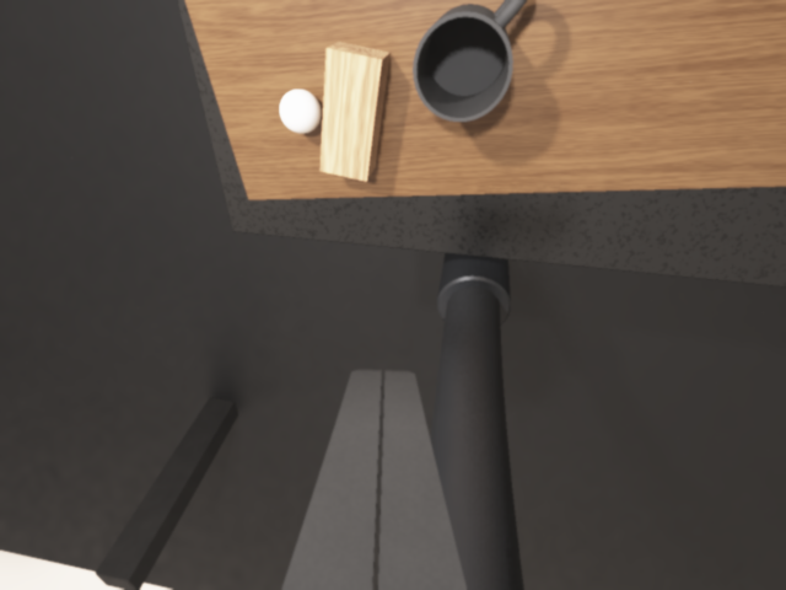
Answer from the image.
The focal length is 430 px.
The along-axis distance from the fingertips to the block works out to 0.350 m.
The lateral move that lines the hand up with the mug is 0.066 m to the right.
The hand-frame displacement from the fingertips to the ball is 0.087 m to the left, 0.011 m up and 0.361 m forward.
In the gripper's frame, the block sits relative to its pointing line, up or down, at 0.013 m up.
